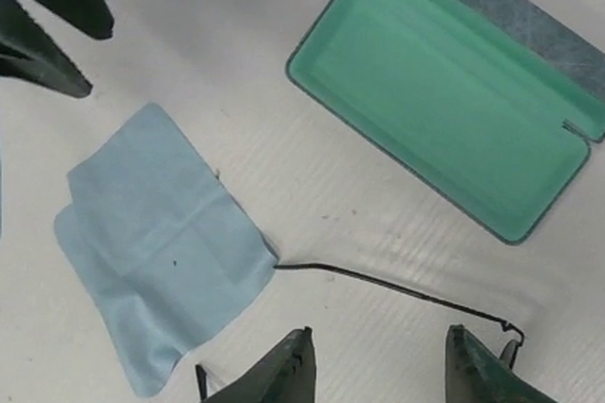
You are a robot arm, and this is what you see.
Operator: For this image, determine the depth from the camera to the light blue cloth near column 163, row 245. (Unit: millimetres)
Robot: 374 mm.
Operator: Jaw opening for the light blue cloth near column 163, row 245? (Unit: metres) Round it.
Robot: Best guess: 0.11 m.
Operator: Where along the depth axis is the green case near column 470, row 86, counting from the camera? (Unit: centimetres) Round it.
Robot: I'd say 34 cm.
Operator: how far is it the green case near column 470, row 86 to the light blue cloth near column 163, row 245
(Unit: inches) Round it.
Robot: It comes to 8 in.
